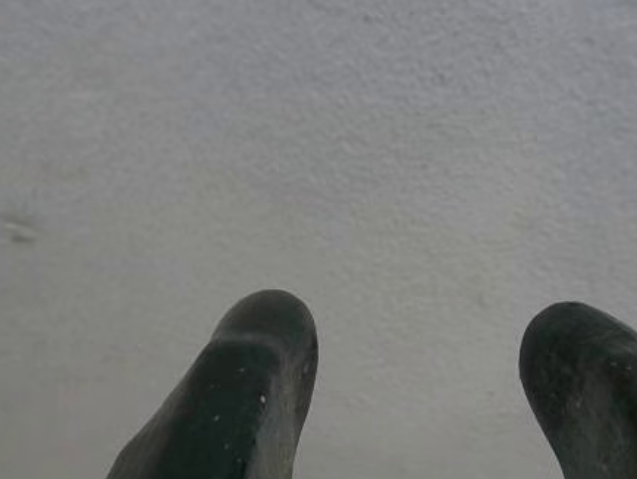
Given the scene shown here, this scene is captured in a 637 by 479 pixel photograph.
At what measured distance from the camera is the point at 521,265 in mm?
235

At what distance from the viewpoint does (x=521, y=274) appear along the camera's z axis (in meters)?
0.237

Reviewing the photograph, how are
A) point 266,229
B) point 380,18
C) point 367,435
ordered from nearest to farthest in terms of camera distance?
point 380,18 → point 266,229 → point 367,435

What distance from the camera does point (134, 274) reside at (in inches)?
9.89

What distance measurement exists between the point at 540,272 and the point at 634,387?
177 millimetres

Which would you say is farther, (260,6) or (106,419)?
(106,419)

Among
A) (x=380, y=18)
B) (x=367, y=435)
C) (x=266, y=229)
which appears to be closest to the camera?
(x=380, y=18)

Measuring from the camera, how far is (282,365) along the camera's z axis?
0.249 ft

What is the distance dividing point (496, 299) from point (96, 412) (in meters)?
0.203

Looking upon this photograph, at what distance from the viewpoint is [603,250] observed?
227mm

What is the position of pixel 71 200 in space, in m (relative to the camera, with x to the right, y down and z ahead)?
(-0.092, -0.014, 0.234)

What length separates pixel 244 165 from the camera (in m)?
0.220

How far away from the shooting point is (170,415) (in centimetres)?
6.7

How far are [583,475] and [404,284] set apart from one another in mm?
169

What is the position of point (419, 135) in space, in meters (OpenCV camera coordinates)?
(0.036, -0.036, 0.208)

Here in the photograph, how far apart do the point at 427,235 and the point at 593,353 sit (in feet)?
0.504

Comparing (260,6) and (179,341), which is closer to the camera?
(260,6)

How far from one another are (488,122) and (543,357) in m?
0.127

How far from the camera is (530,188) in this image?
21.5 cm

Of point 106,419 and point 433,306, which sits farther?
point 106,419

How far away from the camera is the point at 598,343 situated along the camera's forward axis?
0.261ft

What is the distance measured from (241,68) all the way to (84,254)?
0.104m

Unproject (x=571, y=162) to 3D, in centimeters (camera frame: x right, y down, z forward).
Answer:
(9.1, -2.8, 20.8)
